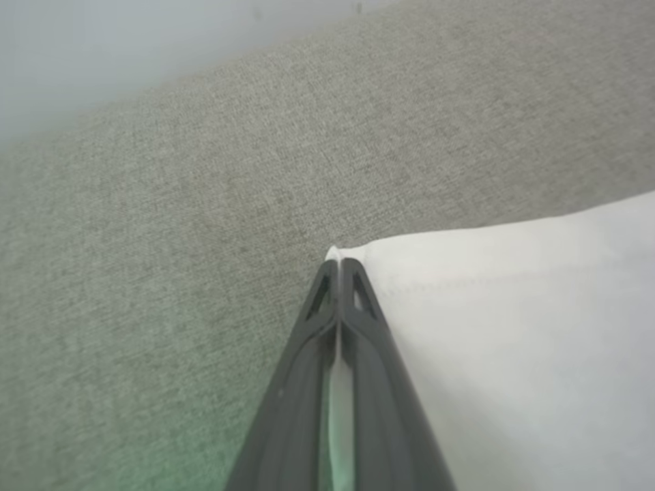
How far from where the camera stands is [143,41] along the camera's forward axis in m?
0.243

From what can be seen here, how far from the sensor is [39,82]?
24.1 cm

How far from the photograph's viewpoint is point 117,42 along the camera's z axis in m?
0.242

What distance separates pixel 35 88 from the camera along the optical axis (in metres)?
0.240
